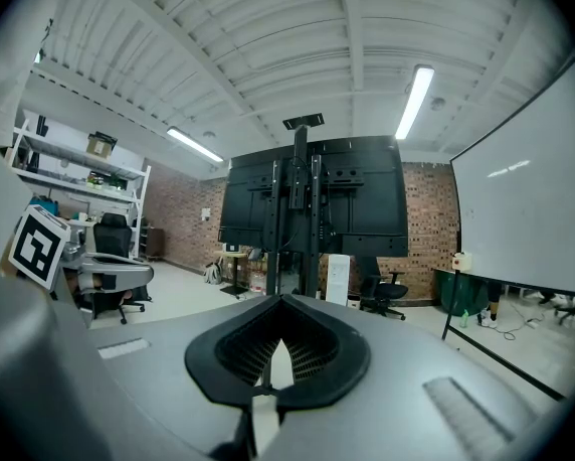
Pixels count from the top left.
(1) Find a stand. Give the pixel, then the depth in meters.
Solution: 295,219, 0.82 meters
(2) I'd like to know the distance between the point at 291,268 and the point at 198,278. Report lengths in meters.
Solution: about 2.34 meters
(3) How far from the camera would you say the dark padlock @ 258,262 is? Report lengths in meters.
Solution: I can't see the dark padlock here.
